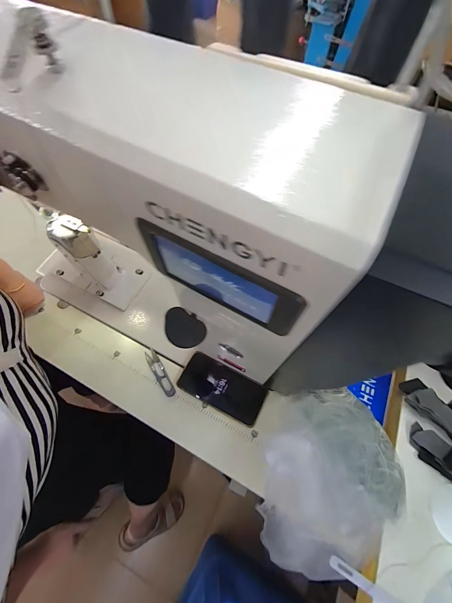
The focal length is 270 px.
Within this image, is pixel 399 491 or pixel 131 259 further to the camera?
pixel 131 259

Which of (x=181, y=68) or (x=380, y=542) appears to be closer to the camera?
(x=181, y=68)

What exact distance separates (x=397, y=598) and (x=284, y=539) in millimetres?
145

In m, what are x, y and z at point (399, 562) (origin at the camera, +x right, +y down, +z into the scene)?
(0.233, 0.350, 0.359)

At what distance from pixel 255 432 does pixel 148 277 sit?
38.0cm

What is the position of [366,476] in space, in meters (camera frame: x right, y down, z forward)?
(0.199, 0.249, 0.380)

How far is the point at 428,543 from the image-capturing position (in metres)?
0.365

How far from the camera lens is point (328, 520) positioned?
0.365 metres

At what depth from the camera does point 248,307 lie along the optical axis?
0.236 meters

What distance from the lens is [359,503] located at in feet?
1.206

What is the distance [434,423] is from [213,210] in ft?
1.699

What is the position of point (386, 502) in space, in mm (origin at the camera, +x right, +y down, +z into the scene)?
(226, 282, 375)

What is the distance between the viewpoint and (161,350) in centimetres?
53.1

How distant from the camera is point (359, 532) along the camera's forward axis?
364 mm

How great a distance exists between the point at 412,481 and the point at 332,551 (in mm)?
157

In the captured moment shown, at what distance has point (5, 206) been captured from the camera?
75.8 centimetres

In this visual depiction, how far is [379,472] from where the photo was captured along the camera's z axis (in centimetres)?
39.7

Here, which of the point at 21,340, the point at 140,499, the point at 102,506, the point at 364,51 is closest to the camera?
the point at 364,51

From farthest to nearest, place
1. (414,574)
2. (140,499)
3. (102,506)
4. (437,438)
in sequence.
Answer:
(102,506), (140,499), (437,438), (414,574)

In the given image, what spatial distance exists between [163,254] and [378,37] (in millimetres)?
231

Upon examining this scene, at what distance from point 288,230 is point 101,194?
0.155 m

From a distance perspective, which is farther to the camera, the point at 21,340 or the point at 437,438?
the point at 437,438

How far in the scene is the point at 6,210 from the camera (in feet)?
2.505
